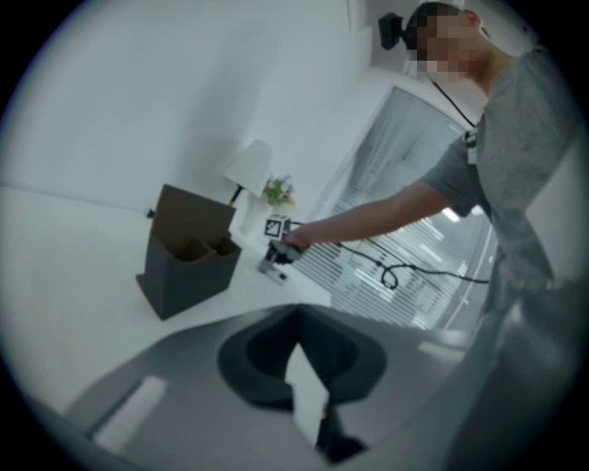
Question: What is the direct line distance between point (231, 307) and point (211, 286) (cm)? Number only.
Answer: 6.3

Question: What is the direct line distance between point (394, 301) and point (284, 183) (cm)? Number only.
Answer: 84.5

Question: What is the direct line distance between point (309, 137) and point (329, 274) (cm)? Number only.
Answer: 83.4

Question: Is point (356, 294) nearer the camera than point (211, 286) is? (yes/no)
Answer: No

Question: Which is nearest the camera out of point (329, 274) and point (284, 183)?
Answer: point (284, 183)

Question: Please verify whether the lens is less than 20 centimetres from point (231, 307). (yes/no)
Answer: No

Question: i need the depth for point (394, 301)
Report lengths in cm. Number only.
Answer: 63.1

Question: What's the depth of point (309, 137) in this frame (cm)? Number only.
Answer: 76.0

